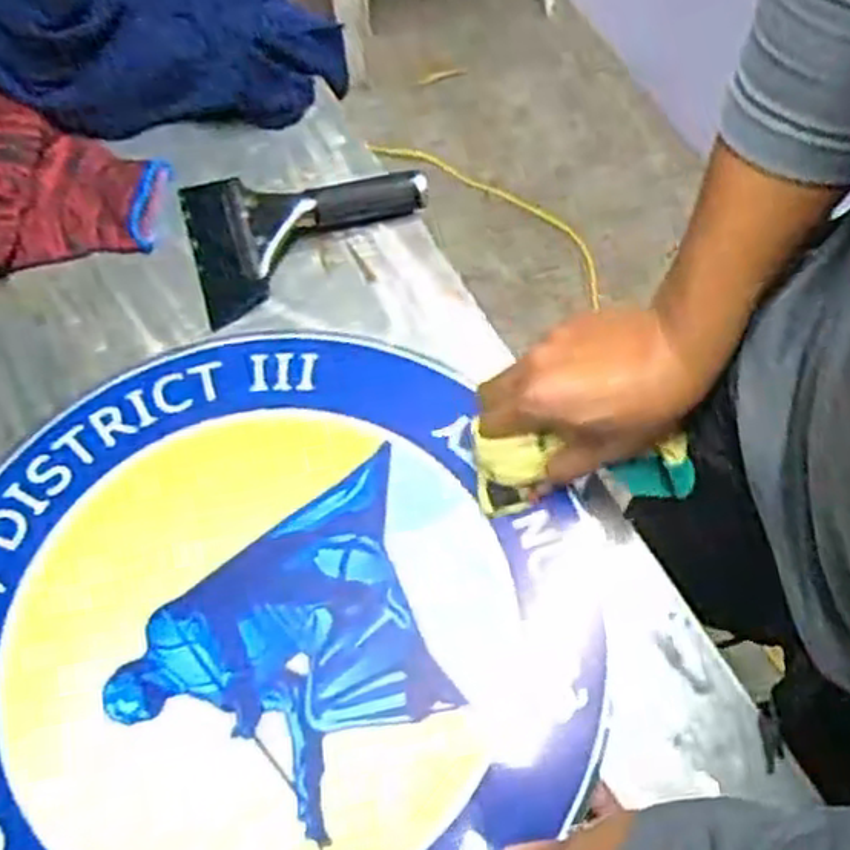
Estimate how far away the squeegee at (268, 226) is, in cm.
71.8
